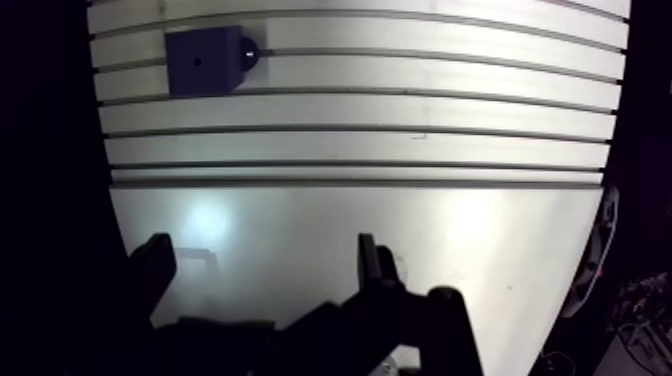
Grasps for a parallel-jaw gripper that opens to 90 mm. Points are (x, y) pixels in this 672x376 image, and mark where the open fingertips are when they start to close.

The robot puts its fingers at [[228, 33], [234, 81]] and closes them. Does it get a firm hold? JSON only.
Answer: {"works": false, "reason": "too_narrow"}

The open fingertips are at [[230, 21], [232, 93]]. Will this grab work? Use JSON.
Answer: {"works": true}

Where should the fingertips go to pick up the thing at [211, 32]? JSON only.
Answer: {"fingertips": [[211, 22], [216, 95]]}

